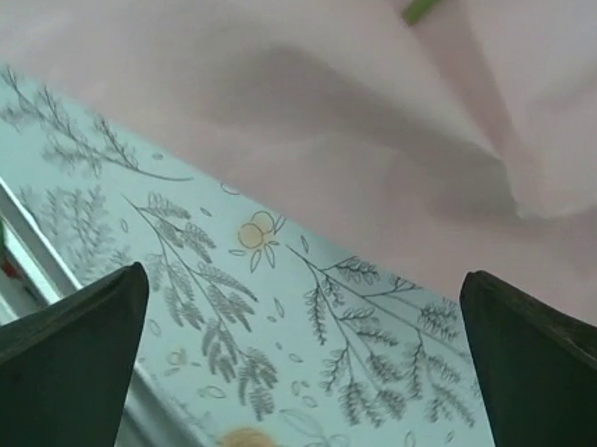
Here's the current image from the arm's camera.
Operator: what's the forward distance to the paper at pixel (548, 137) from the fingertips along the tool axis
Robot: The paper at pixel (548, 137) is 7.6 centimetres ahead.
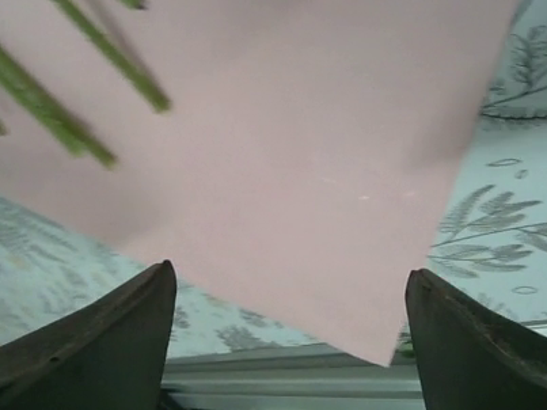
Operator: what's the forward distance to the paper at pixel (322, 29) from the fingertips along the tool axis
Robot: The paper at pixel (322, 29) is 5.7 centimetres ahead.
